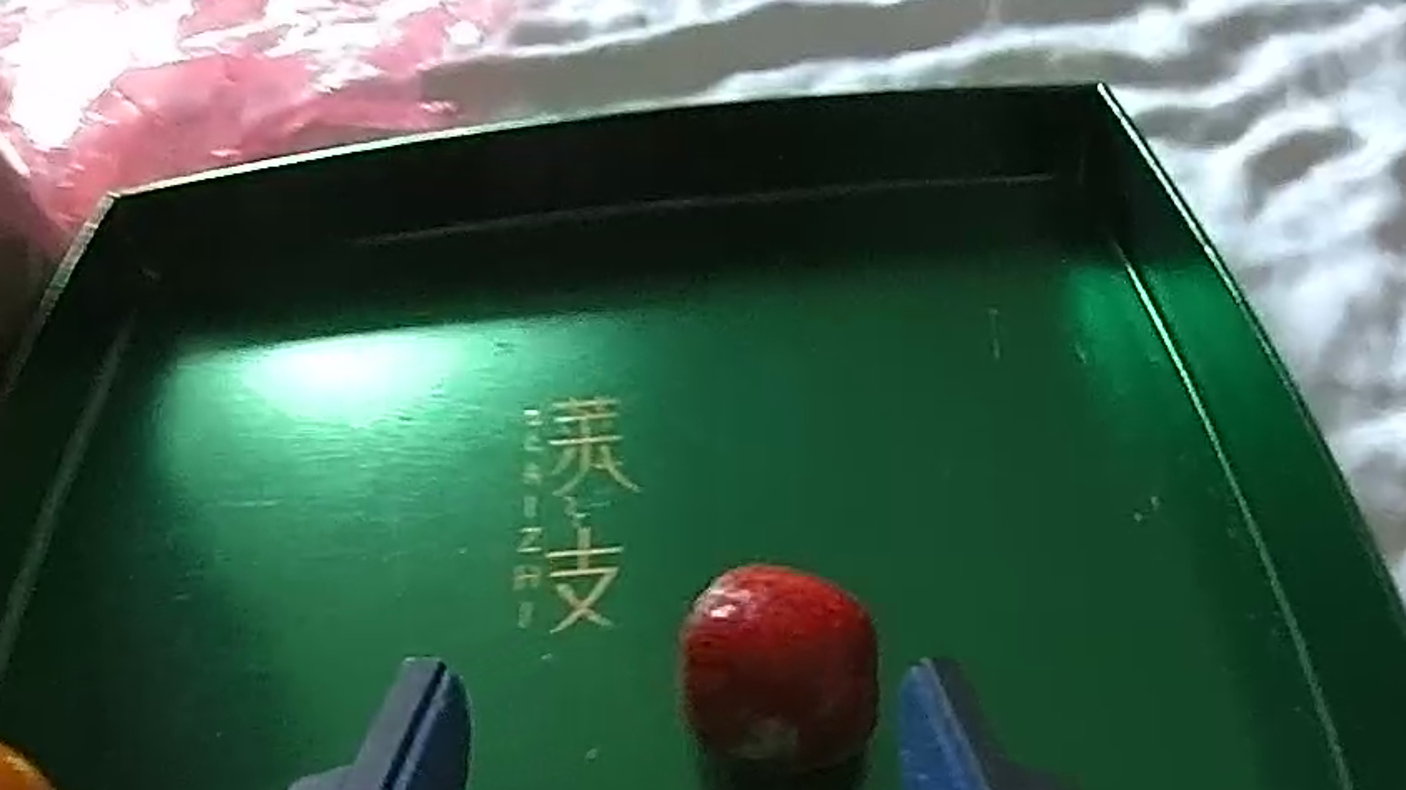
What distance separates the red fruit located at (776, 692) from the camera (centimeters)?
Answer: 15.9
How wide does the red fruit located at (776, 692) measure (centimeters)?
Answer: 3.2
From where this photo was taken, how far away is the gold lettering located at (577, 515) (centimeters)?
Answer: 21.9
